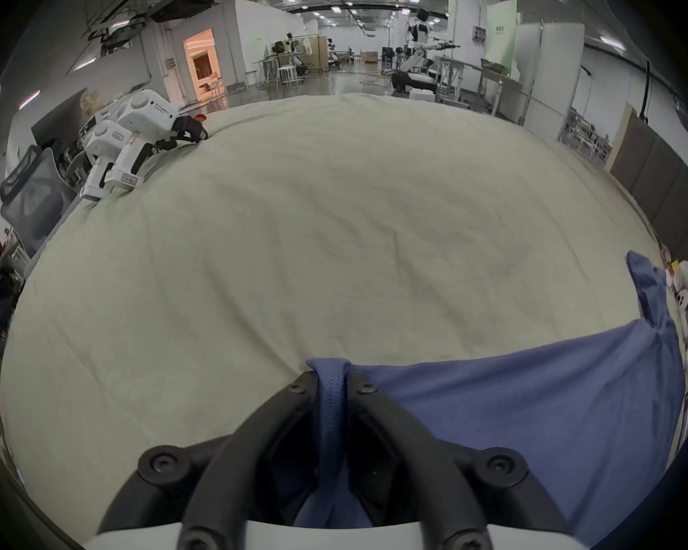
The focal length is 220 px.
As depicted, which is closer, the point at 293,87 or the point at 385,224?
the point at 385,224

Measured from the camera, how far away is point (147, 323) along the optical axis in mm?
122

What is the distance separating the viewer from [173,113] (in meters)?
0.290

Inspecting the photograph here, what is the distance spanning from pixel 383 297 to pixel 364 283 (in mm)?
15

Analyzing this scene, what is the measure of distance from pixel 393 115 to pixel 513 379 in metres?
0.458

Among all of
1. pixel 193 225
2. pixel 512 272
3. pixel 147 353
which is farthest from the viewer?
pixel 193 225

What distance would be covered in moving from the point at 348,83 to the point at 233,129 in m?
4.435

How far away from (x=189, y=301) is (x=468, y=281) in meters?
0.194

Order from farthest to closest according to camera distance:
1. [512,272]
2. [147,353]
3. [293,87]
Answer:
[293,87] > [512,272] > [147,353]

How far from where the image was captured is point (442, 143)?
279 mm

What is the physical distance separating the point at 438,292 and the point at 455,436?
0.283 ft

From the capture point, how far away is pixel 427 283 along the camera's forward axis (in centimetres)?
13.8

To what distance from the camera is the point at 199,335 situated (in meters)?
0.117

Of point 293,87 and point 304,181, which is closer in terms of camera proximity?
point 304,181

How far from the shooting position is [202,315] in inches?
4.97

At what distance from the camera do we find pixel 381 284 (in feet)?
0.457

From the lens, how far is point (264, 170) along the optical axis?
9.17 inches

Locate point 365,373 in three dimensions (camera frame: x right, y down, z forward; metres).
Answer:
(0.011, 0.050, 0.107)

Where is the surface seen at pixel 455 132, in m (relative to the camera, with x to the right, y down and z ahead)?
(0.203, -0.255, 0.318)

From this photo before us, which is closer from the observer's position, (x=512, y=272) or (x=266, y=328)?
(x=266, y=328)

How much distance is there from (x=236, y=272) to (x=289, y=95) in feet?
13.997

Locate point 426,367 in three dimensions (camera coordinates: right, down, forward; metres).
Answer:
(0.044, 0.048, 0.107)

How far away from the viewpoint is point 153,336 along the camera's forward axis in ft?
0.382
